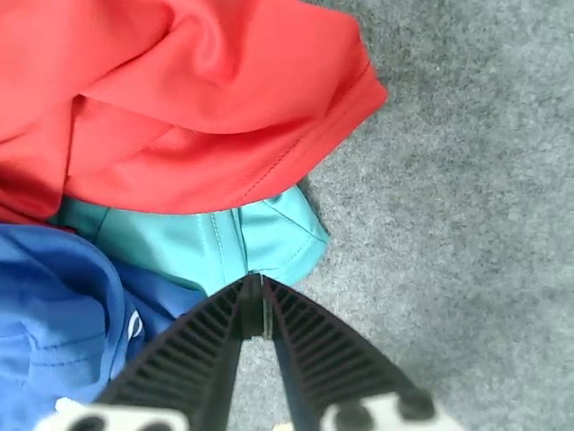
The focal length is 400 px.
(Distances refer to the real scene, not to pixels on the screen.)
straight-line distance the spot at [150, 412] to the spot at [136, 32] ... 11.9 cm
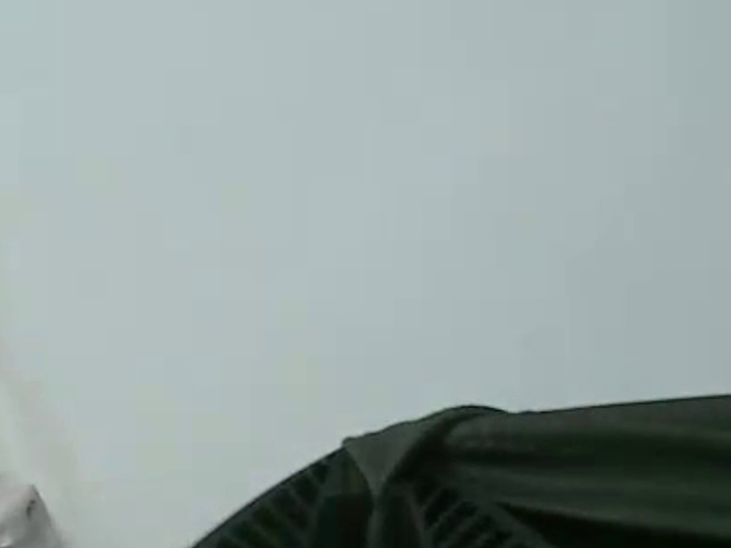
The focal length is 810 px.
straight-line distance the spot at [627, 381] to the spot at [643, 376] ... 1.2 cm
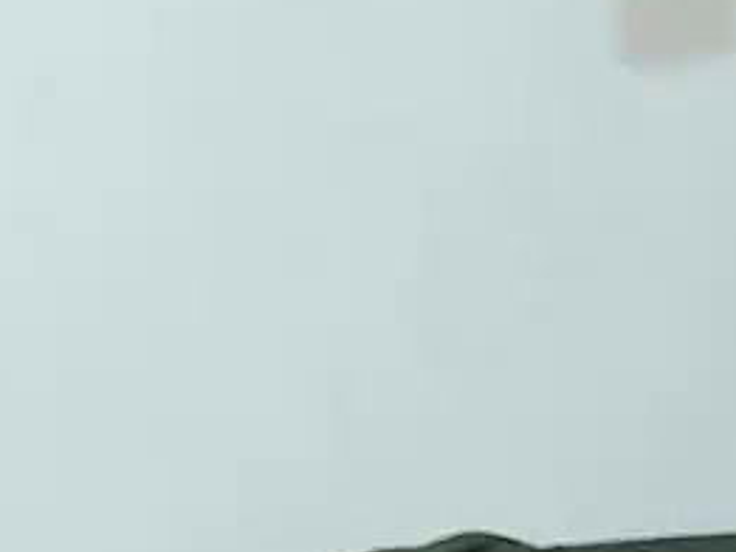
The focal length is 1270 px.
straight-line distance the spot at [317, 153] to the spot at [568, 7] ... 13.2 cm
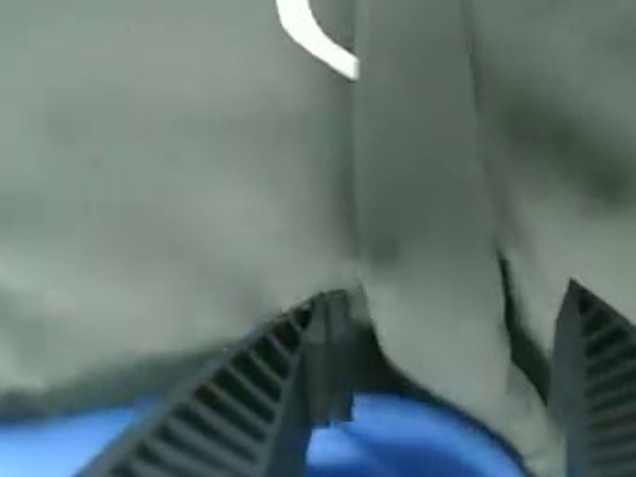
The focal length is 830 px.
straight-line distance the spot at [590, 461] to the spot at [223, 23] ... 10.8 cm
